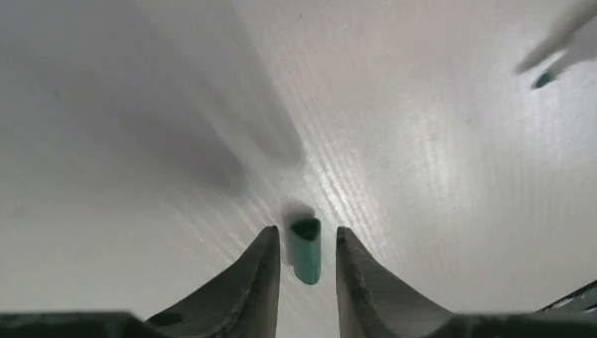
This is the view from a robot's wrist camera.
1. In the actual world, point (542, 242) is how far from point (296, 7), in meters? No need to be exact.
0.21
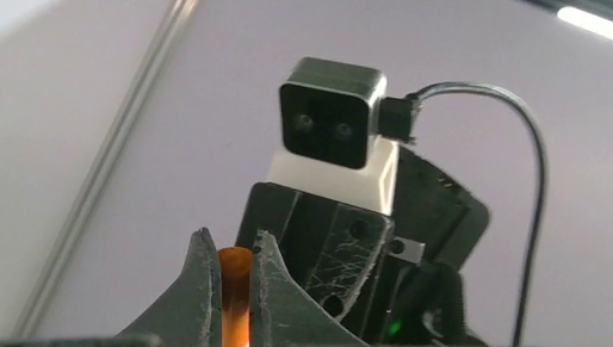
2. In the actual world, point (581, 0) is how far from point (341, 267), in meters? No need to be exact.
3.30
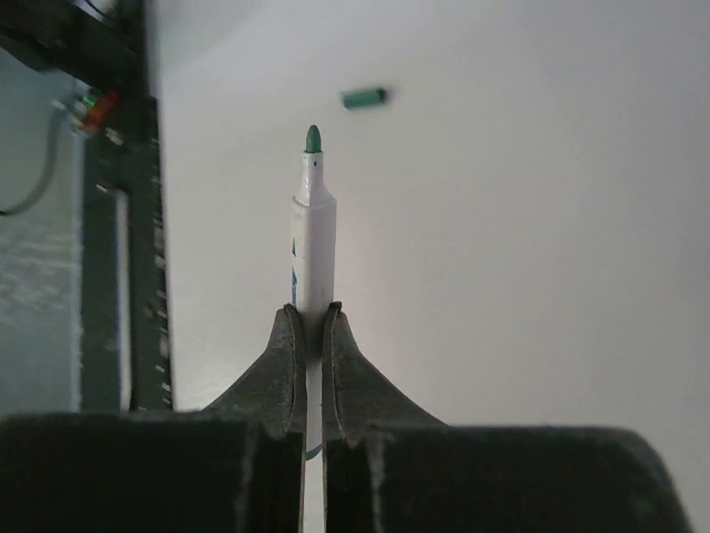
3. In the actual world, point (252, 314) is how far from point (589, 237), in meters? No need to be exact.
0.23
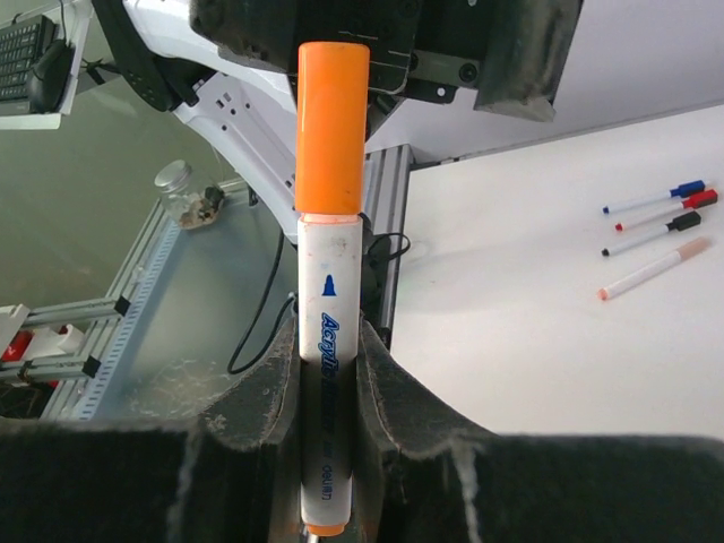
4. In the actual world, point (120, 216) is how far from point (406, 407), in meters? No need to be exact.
1.80
